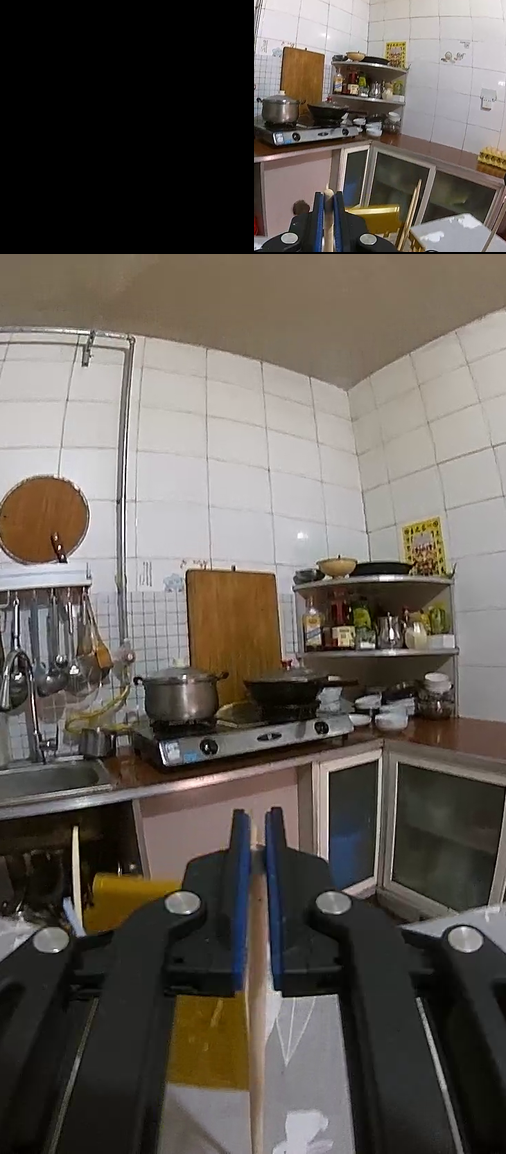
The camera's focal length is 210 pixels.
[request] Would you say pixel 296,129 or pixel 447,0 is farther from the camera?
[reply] Pixel 447,0 is the farther one.
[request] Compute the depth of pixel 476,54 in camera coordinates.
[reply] Around 1.69 metres.
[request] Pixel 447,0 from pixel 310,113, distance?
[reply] Best guess: 1.76 metres.
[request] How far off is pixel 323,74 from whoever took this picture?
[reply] 1.84 metres from the camera.
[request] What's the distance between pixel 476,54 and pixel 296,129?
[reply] My estimate is 1.64 metres.
